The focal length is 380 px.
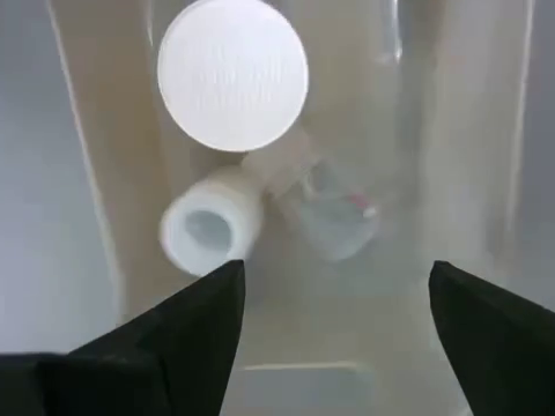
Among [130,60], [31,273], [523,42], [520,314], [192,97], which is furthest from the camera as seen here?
[31,273]

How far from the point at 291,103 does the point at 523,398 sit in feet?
0.313

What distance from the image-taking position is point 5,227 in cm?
22.3

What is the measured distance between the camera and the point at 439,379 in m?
0.218

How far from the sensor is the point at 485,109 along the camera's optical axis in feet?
0.564

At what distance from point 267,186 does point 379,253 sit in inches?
2.76

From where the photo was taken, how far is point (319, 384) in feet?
0.752

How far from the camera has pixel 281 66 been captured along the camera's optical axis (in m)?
0.116

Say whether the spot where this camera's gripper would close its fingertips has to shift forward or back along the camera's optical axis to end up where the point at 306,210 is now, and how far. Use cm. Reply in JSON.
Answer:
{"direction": "forward", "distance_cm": 8.9}

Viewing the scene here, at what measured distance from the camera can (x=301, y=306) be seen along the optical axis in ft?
0.700

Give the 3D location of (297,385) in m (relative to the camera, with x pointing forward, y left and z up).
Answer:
(0.231, -0.013, -0.111)

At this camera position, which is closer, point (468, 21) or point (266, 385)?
point (468, 21)

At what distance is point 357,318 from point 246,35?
161mm

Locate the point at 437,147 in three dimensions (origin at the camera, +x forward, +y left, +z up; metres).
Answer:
(0.180, -0.079, 0.030)

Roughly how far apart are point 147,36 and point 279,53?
0.322 ft

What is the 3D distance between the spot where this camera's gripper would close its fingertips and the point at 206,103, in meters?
0.068

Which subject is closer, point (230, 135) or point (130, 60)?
point (230, 135)

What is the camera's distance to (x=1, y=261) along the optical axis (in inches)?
9.07

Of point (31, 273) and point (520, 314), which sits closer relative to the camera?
point (520, 314)

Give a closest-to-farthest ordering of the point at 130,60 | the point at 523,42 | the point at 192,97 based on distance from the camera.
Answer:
the point at 192,97 < the point at 523,42 < the point at 130,60

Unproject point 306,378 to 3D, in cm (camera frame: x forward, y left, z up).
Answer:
(22.9, -1.8, -10.5)

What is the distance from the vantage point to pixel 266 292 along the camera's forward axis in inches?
8.43

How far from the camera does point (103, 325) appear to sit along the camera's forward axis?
235 mm

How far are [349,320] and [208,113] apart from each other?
146mm

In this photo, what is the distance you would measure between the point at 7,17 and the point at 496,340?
0.240 meters

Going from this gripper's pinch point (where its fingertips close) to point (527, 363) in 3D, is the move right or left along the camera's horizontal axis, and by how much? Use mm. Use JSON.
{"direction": "right", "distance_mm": 26}

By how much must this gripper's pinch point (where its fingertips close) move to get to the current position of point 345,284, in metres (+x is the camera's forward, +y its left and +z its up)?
(0.098, -0.020, -0.023)
